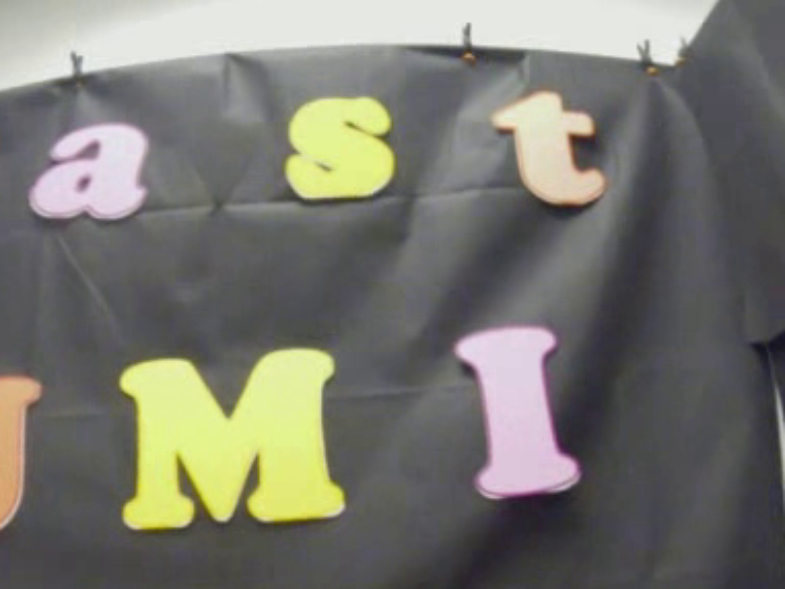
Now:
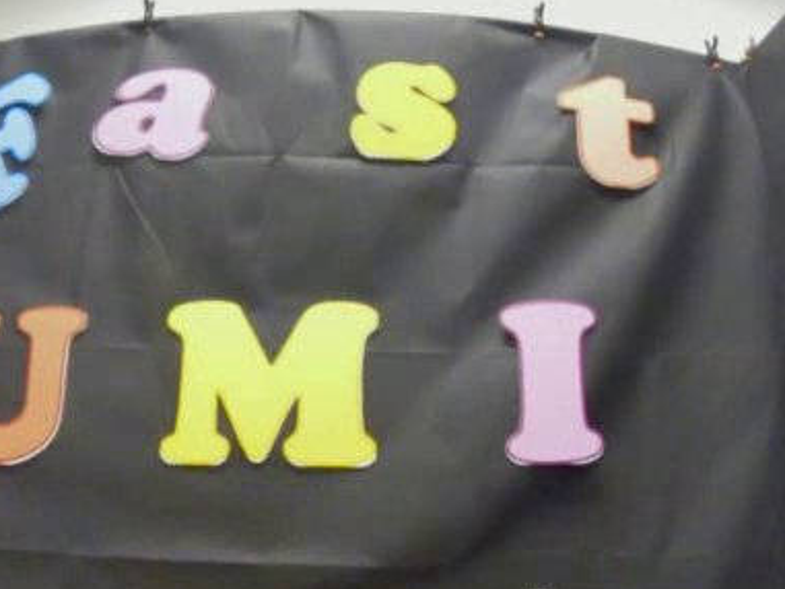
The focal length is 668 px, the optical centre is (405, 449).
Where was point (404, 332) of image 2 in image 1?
[361, 374]
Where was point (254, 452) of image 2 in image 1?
[219, 510]
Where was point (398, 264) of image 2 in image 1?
[349, 305]
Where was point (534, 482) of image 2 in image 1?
[511, 515]
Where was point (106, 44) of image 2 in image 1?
[38, 103]
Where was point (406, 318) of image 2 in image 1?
[362, 359]
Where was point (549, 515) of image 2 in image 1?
[530, 548]
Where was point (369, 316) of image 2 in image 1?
[324, 361]
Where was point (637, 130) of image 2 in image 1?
[578, 144]
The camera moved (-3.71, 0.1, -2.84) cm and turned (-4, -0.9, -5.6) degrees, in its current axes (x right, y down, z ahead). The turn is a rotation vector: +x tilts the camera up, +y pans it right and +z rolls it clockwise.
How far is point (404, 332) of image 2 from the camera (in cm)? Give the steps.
Same point in image 1: (361, 374)
Lens distortion: too large to triangulate
Depth ≈ 108.6 cm
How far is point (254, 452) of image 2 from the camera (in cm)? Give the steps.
Same point in image 1: (219, 510)
Lens distortion: too large to triangulate
Depth ≈ 105.2 cm
